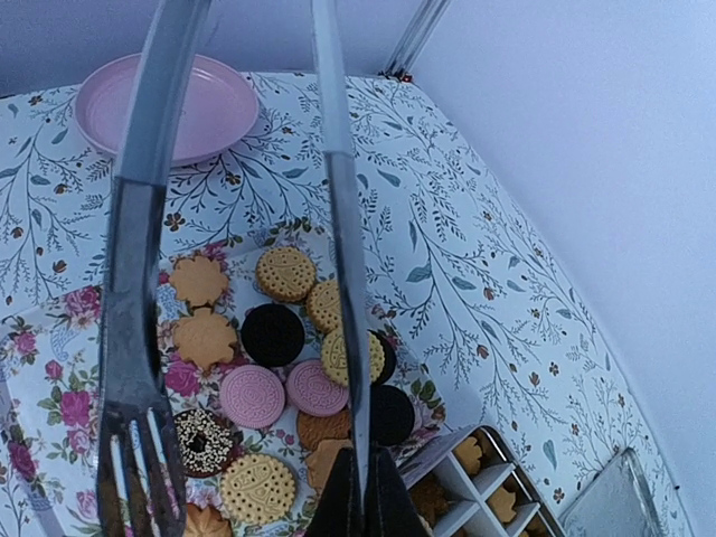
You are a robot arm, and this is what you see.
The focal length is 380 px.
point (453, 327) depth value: 354 mm
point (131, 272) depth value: 72 mm
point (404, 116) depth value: 537 mm
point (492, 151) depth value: 563 mm
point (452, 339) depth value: 345 mm
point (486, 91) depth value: 542 mm
